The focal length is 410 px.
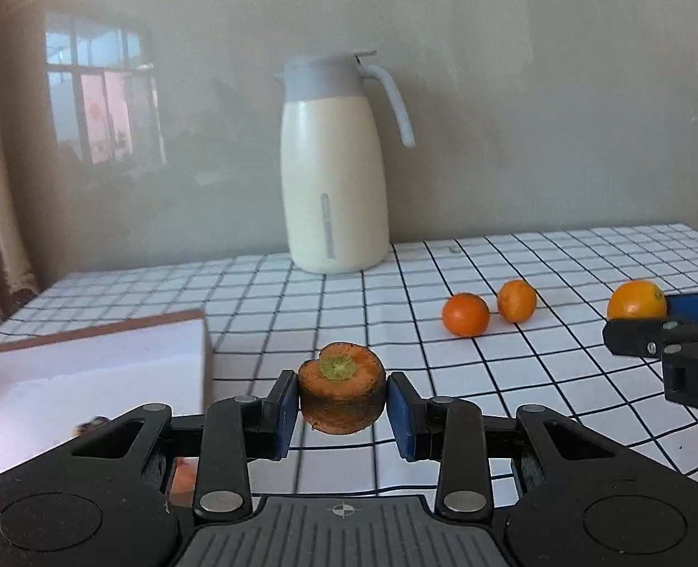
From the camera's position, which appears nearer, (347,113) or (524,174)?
(347,113)

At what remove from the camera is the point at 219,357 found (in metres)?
0.366

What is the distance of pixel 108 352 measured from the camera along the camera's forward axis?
337 millimetres

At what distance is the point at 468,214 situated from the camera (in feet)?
2.012

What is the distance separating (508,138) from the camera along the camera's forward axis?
22.43 inches

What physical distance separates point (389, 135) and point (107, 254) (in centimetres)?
51.1

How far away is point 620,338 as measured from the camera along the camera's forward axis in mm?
166

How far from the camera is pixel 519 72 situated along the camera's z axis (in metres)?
0.531

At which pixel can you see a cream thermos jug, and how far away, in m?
(336, 170), 0.471 m

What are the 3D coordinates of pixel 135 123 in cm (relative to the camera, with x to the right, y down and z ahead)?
(-33.6, -25.4, 56.0)

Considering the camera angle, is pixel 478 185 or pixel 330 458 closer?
pixel 330 458

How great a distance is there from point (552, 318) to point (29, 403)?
507mm

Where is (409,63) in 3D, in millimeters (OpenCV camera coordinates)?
(87, -315, 533)

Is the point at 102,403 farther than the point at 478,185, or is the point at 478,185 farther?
the point at 478,185

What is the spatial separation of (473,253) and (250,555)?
539 mm

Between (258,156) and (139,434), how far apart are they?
1.833ft

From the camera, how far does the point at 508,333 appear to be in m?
0.358

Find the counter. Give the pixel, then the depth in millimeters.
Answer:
(594, 371), 289 millimeters

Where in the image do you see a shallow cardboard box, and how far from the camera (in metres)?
[66,371], 0.330 metres

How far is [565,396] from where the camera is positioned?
26.9 cm

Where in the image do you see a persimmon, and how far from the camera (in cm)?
(342,387), 14.3 cm
